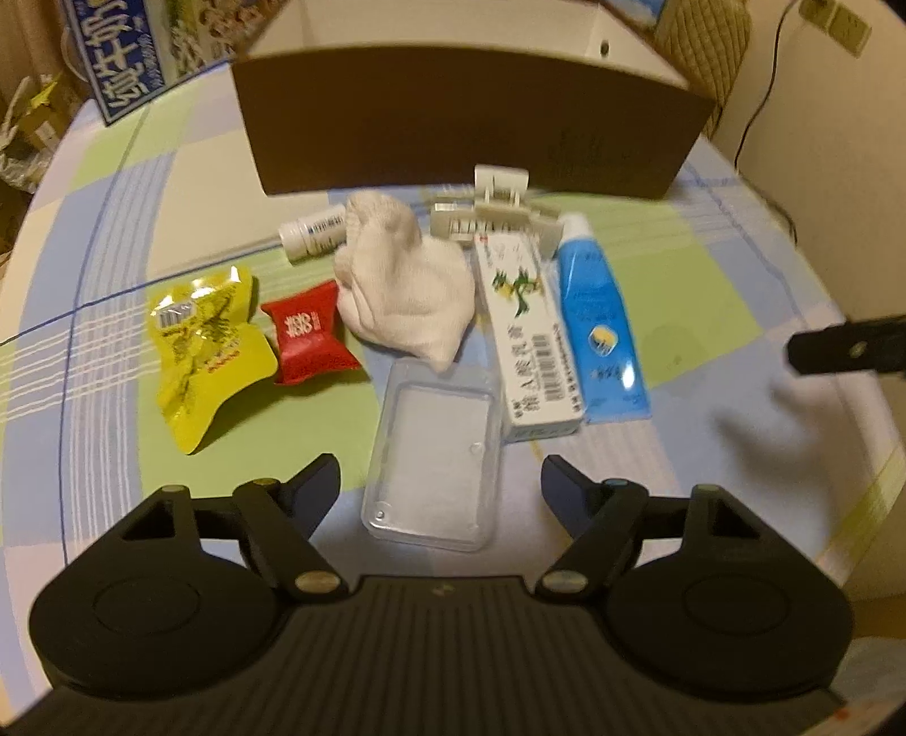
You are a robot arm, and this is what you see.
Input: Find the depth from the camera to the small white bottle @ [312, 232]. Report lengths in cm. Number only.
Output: 25.3
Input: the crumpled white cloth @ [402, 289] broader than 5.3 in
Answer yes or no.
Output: No
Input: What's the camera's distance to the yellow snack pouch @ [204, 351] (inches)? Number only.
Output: 8.2
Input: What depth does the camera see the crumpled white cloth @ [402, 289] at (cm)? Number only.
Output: 21.6
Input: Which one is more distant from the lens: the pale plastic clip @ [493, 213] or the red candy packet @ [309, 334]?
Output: pale plastic clip
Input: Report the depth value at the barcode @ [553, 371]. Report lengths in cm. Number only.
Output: 21.0
